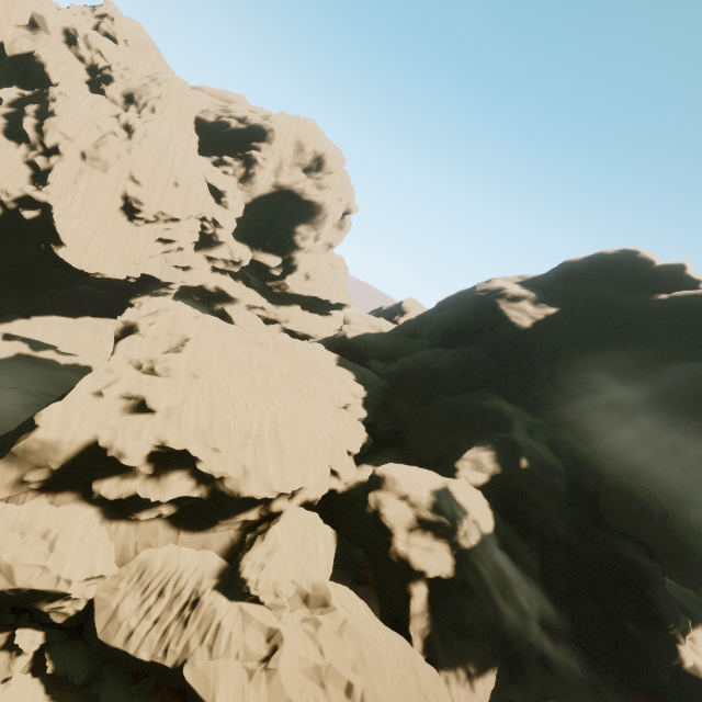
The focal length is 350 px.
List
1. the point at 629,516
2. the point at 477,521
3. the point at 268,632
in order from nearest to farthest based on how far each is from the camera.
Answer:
the point at 268,632 < the point at 477,521 < the point at 629,516

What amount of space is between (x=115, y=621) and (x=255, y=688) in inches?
337

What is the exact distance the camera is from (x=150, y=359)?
103ft

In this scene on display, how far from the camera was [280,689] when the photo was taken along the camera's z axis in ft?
56.3

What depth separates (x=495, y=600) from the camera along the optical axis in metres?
23.9

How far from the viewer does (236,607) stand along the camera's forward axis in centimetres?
1969

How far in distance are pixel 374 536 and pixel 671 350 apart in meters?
36.6

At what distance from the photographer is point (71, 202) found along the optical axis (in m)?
44.9

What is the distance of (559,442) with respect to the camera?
111ft

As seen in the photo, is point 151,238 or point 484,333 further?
point 151,238

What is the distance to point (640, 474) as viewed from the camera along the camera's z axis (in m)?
31.5

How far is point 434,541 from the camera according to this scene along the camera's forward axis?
78.8ft

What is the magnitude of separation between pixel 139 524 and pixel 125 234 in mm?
44850

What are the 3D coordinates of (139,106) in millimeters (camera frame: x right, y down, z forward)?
(-33274, -38459, 55312)

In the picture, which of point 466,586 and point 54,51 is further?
point 54,51

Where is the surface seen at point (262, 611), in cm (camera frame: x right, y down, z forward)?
(-495, 1460, 1967)

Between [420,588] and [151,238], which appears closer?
[420,588]

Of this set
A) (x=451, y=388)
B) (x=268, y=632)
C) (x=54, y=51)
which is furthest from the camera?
(x=54, y=51)

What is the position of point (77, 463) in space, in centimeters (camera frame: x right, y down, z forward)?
(-1824, 749, 2339)

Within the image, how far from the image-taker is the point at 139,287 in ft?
196

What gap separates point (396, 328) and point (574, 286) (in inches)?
1022

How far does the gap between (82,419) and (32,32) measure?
227ft

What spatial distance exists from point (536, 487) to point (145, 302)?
163 ft
